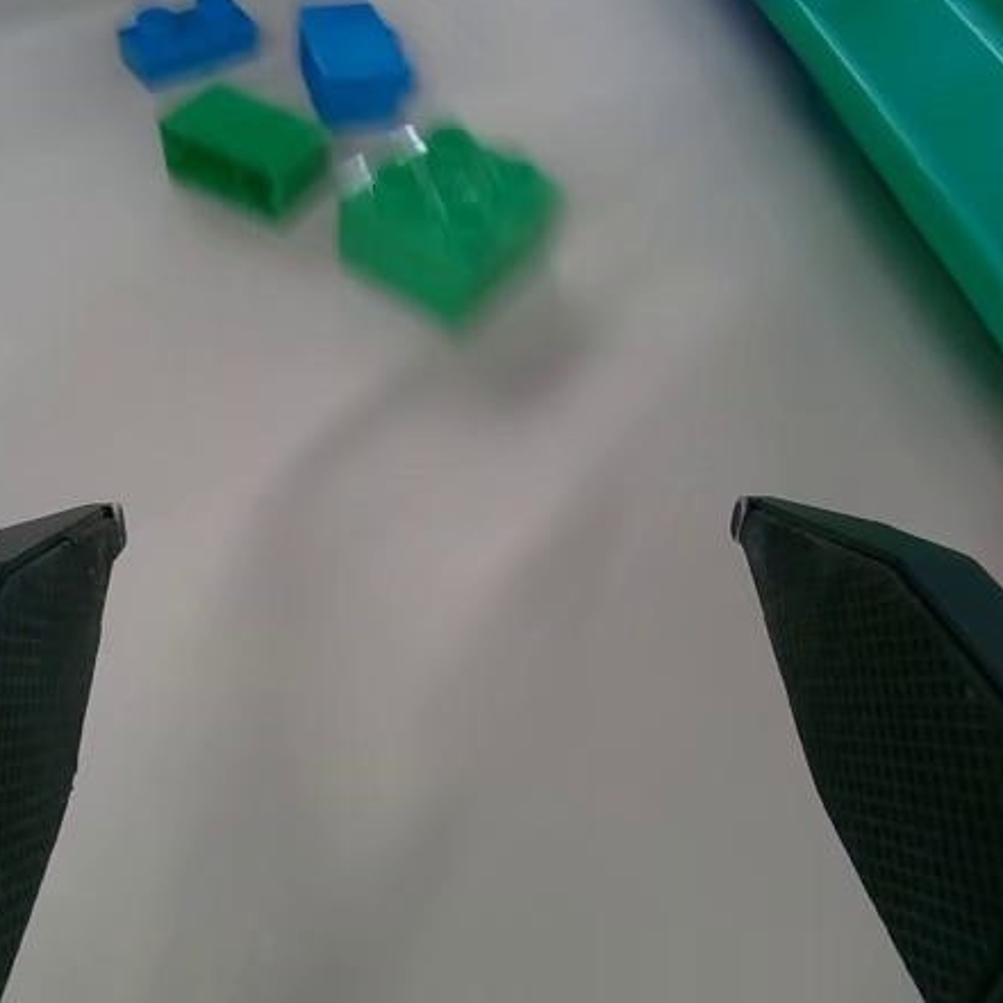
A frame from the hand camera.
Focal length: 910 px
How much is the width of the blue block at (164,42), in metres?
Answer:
Around 0.016 metres, I'd say.
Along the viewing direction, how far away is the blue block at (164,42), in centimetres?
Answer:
Its depth is about 21.3 centimetres.
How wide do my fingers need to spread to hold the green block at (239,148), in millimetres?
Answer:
It's about 23 millimetres across.
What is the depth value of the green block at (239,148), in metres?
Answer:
Roughly 0.185 metres from the viewpoint.
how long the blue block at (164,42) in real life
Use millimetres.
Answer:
Approximately 32 millimetres.
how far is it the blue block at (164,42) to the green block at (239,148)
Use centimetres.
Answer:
It comes to 5.0 centimetres.
